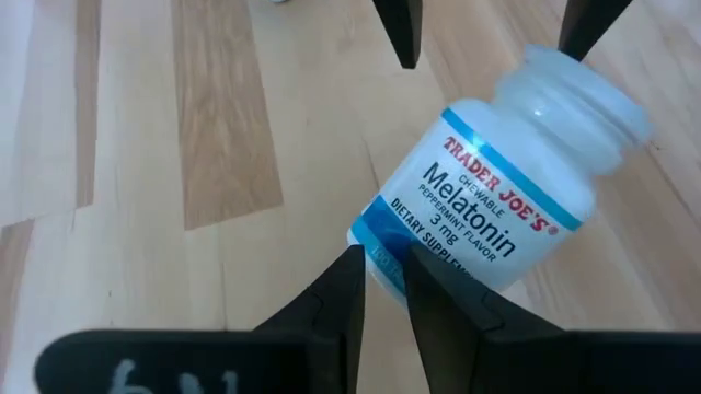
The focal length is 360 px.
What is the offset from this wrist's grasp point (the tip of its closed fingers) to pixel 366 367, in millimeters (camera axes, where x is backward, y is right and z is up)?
(-19, -7, -42)

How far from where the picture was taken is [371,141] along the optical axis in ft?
0.53

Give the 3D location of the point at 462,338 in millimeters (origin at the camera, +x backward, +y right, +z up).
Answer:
(-64, 19, -25)

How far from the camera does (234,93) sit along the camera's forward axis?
6.76 inches

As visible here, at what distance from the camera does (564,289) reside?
0.14 metres

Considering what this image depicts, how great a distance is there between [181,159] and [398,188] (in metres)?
0.11

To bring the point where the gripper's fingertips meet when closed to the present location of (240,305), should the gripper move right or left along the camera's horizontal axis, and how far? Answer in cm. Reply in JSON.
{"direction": "left", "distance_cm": 5.5}

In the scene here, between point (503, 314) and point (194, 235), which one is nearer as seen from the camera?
point (503, 314)

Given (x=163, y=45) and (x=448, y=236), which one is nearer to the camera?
(x=448, y=236)

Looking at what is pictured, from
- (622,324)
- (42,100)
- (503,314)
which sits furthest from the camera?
(42,100)

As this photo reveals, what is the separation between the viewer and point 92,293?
0.452 ft

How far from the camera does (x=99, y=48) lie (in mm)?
183

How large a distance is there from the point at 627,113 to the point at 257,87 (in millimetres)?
148

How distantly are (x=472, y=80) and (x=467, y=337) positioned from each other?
0.475 ft

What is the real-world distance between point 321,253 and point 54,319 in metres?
0.10

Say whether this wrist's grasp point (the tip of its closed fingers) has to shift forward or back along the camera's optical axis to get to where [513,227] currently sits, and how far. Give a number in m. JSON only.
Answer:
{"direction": "back", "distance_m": 0.021}

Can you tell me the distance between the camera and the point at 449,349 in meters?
0.07

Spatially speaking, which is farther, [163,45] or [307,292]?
[163,45]

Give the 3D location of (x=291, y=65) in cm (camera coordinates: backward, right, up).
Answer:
(-17.8, -3.2, 6.8)

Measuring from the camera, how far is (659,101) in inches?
6.69

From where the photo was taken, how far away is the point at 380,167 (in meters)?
0.16

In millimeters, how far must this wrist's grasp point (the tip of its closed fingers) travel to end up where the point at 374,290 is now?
34

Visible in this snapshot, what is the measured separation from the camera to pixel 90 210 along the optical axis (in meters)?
0.15

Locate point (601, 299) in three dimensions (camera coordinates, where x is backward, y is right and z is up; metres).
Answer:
(-0.137, 0.095, -0.038)

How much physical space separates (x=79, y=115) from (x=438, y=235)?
17.8 centimetres

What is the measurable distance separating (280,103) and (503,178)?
0.385 feet

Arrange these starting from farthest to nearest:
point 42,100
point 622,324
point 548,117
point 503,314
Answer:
1. point 42,100
2. point 622,324
3. point 548,117
4. point 503,314
